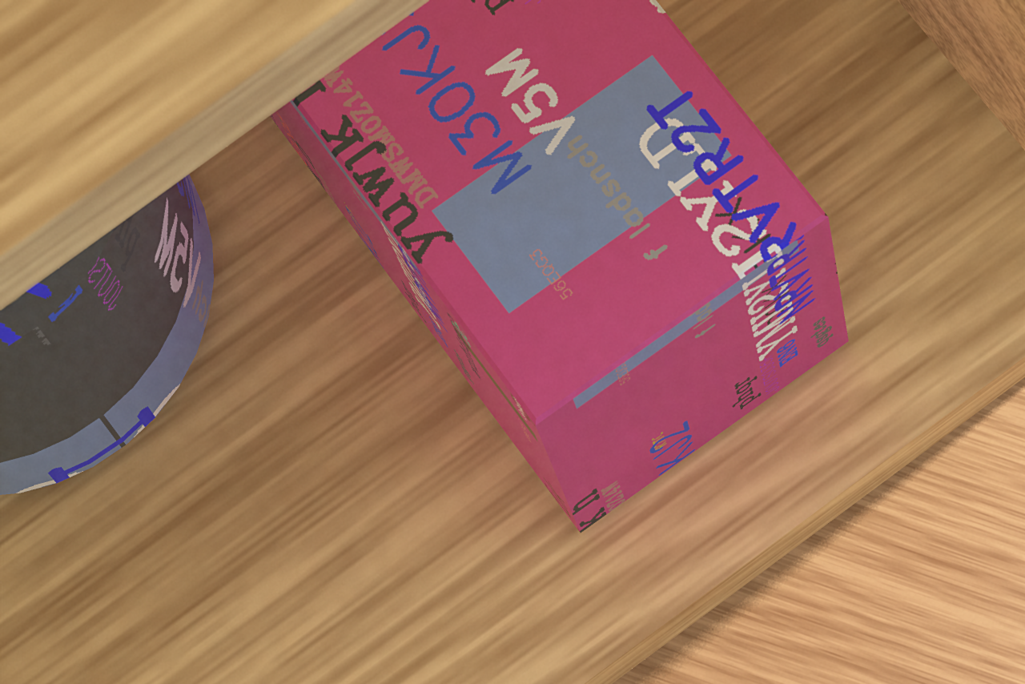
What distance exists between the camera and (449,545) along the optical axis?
804 millimetres

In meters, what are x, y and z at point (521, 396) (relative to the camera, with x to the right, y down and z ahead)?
(0.002, 0.010, 0.735)

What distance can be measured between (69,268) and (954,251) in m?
0.178

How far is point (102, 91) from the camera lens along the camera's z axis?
1.616ft

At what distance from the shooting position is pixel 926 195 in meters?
0.814

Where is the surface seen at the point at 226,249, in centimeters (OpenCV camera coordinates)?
(-5.7, -1.8, 82.9)

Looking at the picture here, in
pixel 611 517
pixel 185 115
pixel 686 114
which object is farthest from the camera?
pixel 611 517

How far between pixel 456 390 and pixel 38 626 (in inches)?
3.68

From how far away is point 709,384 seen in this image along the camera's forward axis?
77.5cm

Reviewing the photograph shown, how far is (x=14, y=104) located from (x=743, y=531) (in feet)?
1.075

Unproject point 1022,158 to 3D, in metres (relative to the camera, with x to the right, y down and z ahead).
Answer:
(0.100, -0.036, 0.814)

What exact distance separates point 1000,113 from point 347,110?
137 millimetres

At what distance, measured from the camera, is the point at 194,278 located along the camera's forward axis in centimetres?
80.5

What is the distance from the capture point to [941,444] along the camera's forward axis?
31.94 inches

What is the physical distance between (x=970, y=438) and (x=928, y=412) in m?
0.015

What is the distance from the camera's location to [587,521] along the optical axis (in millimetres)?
798

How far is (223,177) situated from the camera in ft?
2.737

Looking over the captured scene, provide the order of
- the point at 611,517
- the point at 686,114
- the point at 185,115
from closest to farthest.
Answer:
the point at 185,115 → the point at 686,114 → the point at 611,517

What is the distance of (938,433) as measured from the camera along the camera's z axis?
80.7 centimetres

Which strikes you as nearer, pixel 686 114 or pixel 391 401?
pixel 686 114

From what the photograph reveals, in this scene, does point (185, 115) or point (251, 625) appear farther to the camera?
point (251, 625)

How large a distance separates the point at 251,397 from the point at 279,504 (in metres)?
0.023

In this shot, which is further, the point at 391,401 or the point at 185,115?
the point at 391,401
